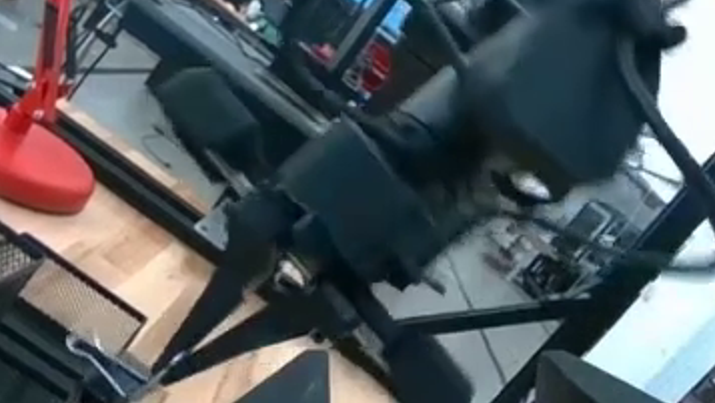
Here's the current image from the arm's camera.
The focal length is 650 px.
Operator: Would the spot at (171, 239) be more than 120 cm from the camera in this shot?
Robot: No.
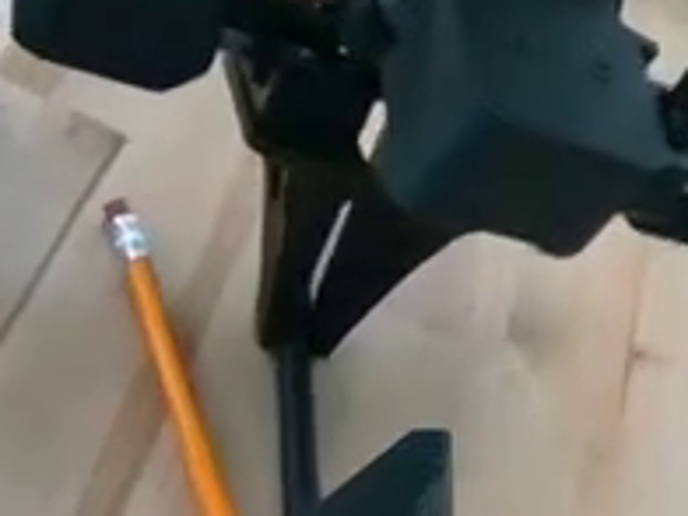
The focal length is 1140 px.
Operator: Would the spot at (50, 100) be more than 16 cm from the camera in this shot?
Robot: Yes.
